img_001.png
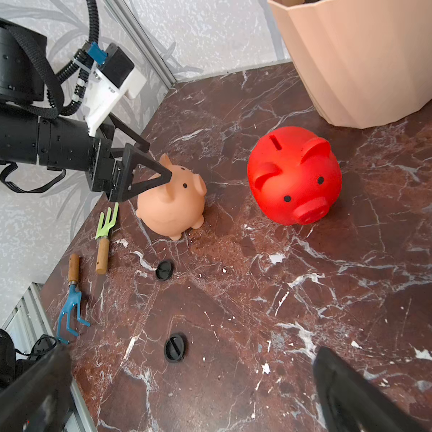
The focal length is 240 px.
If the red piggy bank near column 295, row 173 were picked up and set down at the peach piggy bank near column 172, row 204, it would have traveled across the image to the left.
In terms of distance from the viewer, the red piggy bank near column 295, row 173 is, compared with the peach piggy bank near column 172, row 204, closer.
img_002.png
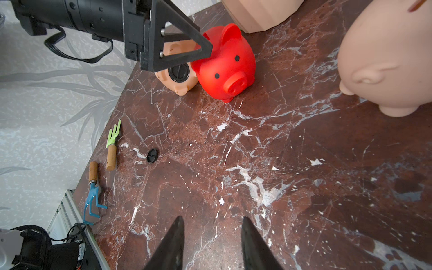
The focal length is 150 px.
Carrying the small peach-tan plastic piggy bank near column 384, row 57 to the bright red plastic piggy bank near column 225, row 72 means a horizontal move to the left in the frame.
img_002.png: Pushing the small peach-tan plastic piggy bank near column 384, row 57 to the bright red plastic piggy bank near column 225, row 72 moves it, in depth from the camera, farther
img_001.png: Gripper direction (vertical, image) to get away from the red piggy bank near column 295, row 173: down.
